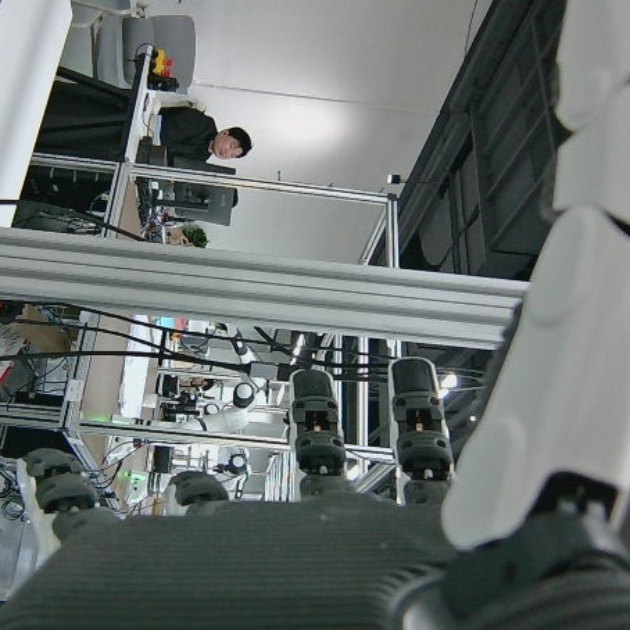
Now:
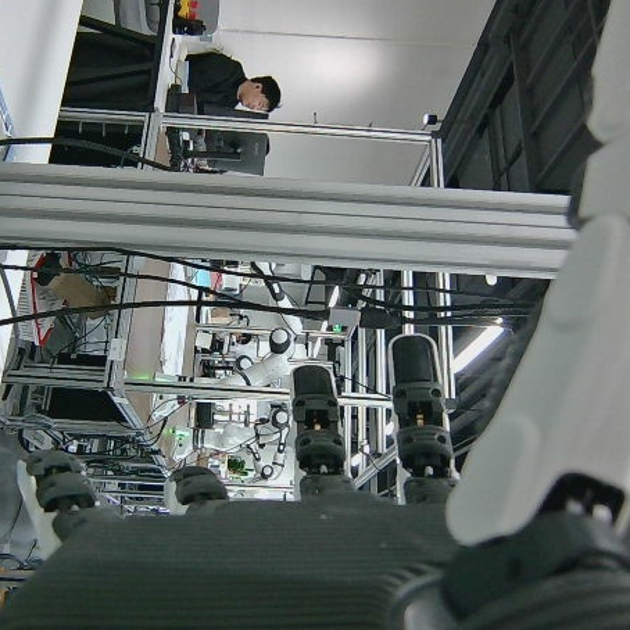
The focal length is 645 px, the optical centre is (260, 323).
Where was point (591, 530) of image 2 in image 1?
on the gripper
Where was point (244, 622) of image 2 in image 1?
on the gripper
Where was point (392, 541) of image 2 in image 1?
on the gripper
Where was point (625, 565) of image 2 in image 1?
on the gripper
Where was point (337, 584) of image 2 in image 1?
on the gripper
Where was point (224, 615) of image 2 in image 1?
on the gripper
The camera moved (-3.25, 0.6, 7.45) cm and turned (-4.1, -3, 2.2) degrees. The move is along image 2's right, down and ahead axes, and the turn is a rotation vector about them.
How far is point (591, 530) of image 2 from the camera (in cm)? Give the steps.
In image 1: it moves with the camera, so can't triangulate
Depth ≈ 8.6 cm
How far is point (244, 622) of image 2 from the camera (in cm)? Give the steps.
In image 1: it moves with the camera, so can't triangulate
Depth ≈ 9.2 cm
